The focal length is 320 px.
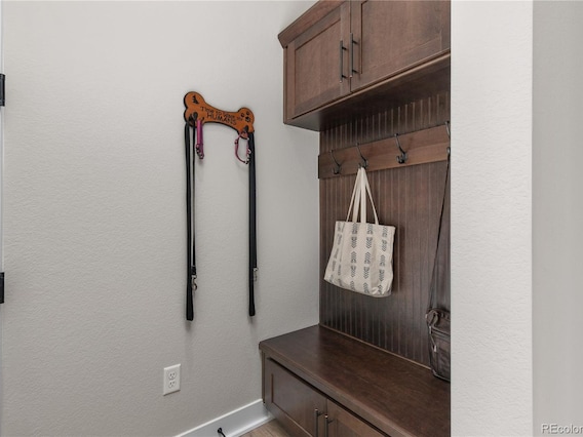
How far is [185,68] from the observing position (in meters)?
1.44

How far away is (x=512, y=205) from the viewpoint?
671 millimetres

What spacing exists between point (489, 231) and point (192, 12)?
1.53 m

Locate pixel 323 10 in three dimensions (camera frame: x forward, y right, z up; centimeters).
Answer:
(152, 15, 100)

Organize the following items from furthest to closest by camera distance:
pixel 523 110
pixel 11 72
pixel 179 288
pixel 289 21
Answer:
1. pixel 289 21
2. pixel 179 288
3. pixel 11 72
4. pixel 523 110

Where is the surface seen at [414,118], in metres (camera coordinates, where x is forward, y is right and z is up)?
(1.49, 0.57, 0.46)

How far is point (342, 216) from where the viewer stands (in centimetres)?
185

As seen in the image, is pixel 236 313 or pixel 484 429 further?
pixel 236 313

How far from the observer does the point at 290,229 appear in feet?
6.03

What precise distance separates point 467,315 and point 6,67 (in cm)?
159

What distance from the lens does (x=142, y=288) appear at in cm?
133

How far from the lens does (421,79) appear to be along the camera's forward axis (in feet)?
4.11

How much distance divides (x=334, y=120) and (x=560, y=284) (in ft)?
4.21

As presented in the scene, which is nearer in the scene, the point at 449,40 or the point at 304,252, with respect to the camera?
the point at 449,40

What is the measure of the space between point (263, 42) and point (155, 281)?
135cm

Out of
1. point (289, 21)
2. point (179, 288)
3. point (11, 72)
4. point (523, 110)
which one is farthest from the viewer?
point (289, 21)

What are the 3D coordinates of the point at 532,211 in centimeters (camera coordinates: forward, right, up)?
(65, 48, 1)

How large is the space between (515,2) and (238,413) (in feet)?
6.18

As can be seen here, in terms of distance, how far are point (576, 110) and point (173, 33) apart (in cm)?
149

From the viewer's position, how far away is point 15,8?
41.4 inches

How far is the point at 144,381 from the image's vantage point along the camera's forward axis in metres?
1.34

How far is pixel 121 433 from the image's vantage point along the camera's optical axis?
1287 millimetres
